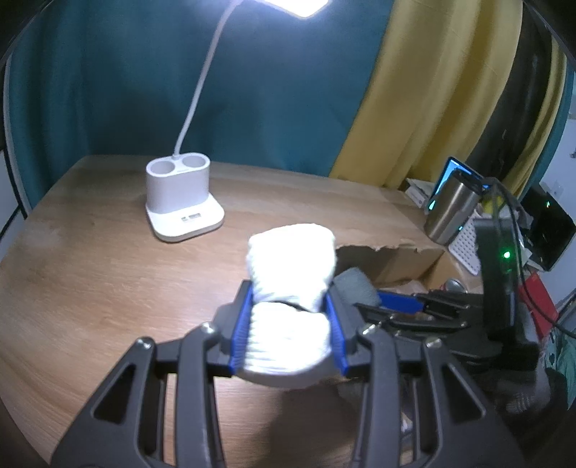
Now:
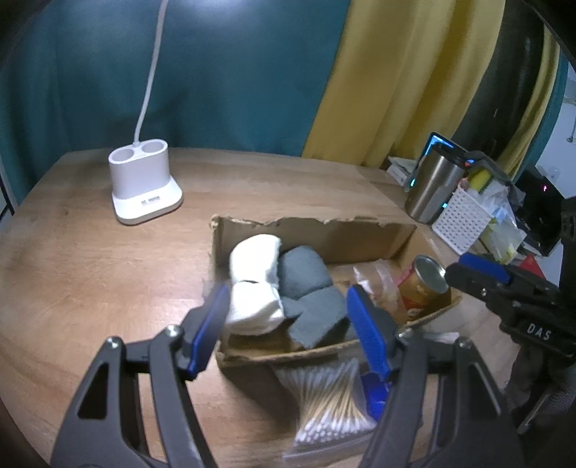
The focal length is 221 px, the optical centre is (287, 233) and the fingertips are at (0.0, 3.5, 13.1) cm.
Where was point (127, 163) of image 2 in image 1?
[168, 177]
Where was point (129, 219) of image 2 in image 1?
[168, 236]
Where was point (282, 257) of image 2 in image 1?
[334, 280]
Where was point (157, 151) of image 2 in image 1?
[200, 166]
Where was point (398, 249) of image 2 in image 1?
[425, 271]
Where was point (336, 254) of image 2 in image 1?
[377, 276]
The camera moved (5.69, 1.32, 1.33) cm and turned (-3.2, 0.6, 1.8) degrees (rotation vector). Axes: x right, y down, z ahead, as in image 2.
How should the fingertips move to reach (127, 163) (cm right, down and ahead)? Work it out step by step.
In image 1: (168, 177)
Lens distortion: too large to triangulate
Depth ≈ 21.7 cm
Right of the camera ≈ -20.3 cm
Down from the camera ≈ -8.9 cm
From the fingertips = (right, down, depth) − fingertips = (-20.3, -8.9, 21.7) − (0.0, 3.5, 13.1) = (-20.3, -12.4, 8.6) cm
If I closed now, would that point be between the fingertips? no
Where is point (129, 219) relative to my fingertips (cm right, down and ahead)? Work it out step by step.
In image 1: (168, 236)
Lens distortion: too large to triangulate
Depth ≈ 22.7 cm
Right of the camera ≈ -20.1 cm
Down from the camera ≈ -1.7 cm
From the fingertips = (right, down, depth) − fingertips = (-20.1, -1.7, 22.7) − (0.0, 3.5, 13.1) = (-20.1, -5.2, 9.6) cm
If I closed now, would that point be between the fingertips? no
